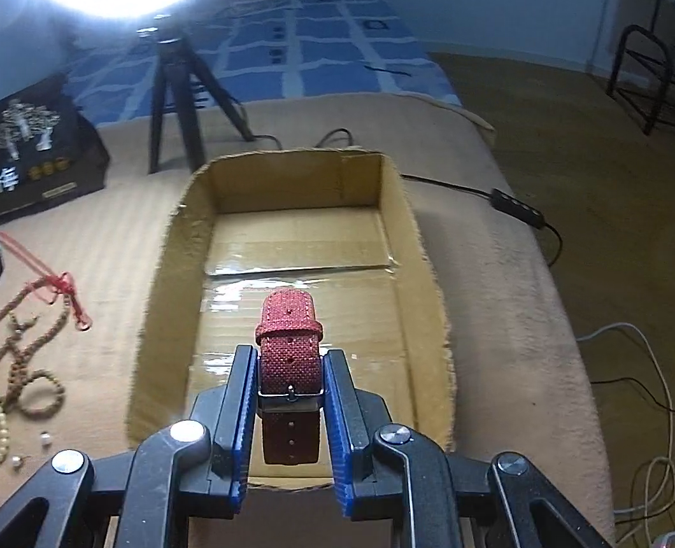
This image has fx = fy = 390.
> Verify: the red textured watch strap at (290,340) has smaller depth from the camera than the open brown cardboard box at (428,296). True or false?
true
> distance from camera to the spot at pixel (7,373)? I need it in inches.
9.9
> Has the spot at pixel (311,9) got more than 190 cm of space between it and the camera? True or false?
false
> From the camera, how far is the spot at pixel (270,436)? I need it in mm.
115
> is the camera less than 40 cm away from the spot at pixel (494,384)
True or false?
true
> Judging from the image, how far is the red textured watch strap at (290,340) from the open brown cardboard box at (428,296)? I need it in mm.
147
